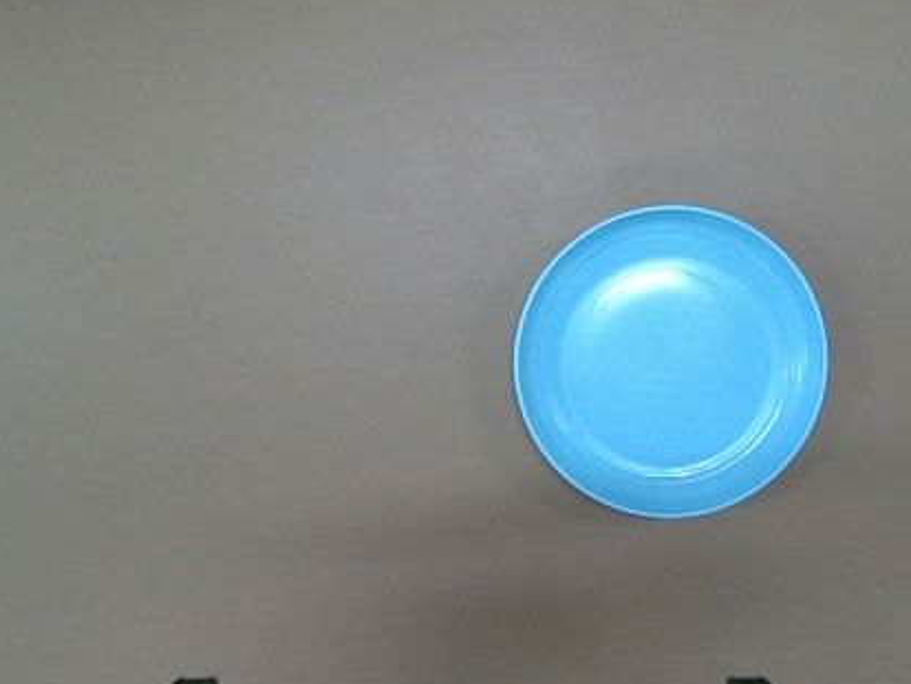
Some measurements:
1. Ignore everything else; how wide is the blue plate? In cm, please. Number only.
19.6
